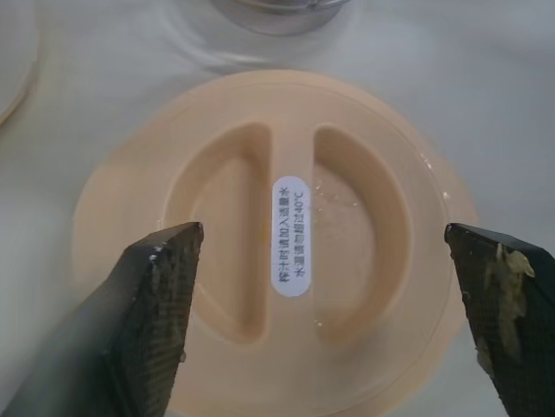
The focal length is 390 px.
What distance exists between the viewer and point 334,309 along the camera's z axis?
0.447ft

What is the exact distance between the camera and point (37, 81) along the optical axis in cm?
16.9

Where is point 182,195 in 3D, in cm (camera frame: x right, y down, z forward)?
(-3.2, -0.4, 13.3)

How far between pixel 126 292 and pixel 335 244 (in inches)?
3.66

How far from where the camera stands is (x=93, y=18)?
18.2 centimetres

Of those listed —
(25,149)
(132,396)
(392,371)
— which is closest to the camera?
(132,396)

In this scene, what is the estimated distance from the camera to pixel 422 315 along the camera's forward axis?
0.125 metres

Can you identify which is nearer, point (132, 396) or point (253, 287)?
point (132, 396)

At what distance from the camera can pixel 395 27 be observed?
19.6 centimetres

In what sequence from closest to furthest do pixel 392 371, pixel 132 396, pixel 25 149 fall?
1. pixel 132 396
2. pixel 392 371
3. pixel 25 149

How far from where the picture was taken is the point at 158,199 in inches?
4.97

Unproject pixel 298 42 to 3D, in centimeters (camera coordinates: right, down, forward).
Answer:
(1.0, -8.1, 18.8)

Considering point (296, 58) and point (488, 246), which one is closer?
point (488, 246)

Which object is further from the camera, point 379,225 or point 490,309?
point 379,225

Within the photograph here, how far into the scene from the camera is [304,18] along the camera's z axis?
0.192 m

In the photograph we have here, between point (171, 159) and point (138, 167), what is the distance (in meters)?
0.011

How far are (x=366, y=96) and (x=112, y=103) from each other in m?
0.108

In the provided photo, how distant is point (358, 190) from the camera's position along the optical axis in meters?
0.149

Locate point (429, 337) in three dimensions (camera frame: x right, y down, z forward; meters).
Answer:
(0.048, 0.041, 0.123)

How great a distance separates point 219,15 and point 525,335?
0.185 m

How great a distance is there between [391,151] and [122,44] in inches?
5.18

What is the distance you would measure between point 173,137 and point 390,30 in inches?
5.10

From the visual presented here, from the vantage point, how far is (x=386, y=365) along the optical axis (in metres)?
0.119
